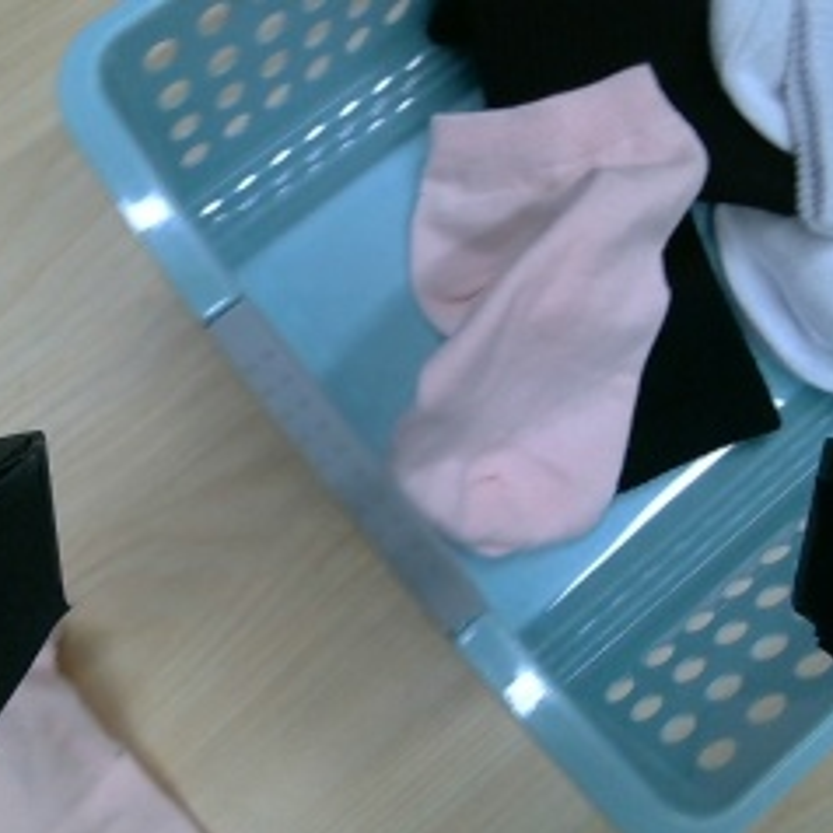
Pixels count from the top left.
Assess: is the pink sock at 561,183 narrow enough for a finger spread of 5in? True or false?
True
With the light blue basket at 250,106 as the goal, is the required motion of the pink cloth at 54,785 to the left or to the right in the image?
right
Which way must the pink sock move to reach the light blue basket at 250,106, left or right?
left
